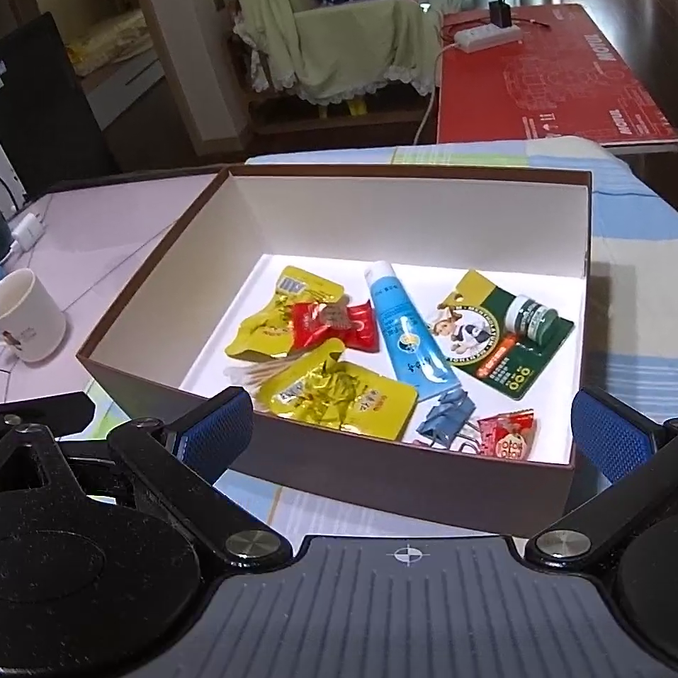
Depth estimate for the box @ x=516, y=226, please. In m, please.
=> about 0.458 m
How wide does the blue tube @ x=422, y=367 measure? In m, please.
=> about 0.037 m
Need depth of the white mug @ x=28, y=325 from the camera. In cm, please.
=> about 49.2 cm
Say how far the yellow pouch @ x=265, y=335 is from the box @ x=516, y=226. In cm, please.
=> about 24.6 cm
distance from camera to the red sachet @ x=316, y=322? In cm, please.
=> about 46.3 cm
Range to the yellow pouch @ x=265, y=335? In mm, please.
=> about 472 mm
